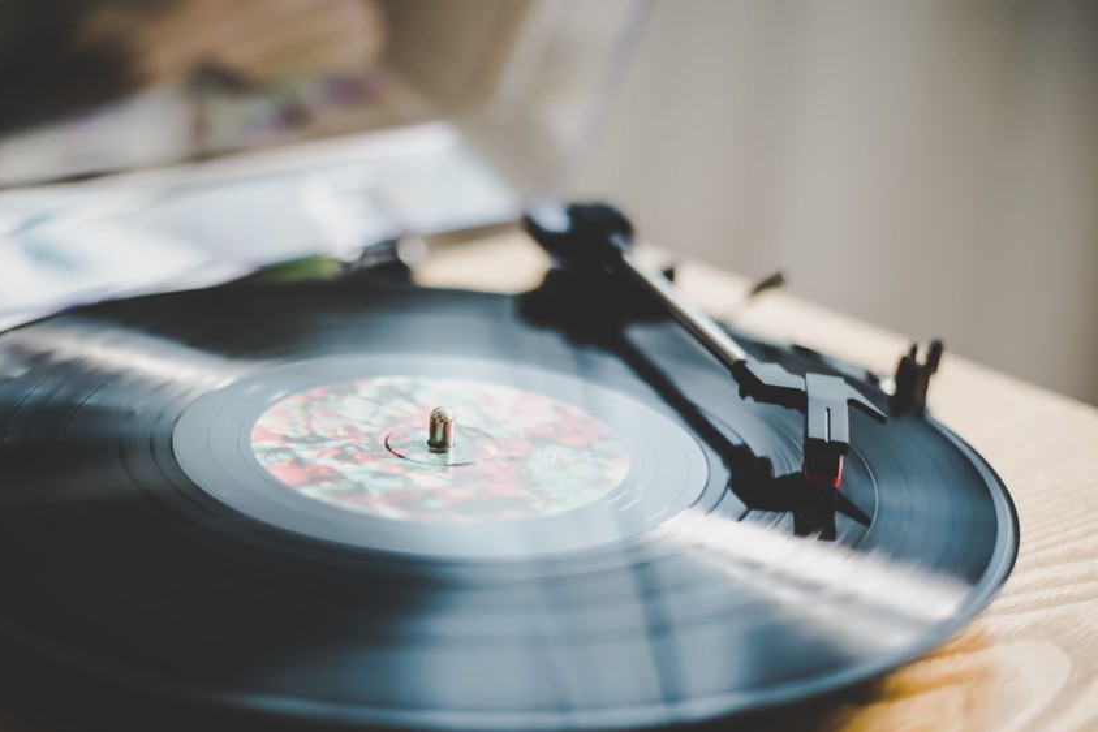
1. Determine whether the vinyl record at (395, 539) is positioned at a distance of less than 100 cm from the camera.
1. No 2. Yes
2
